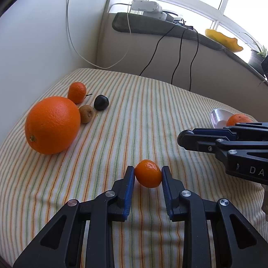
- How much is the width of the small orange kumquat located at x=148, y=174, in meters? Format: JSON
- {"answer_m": 0.029}
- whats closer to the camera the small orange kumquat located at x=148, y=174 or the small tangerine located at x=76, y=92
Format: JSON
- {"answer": "small orange kumquat"}
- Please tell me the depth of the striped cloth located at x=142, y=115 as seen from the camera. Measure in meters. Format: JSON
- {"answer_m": 0.213}
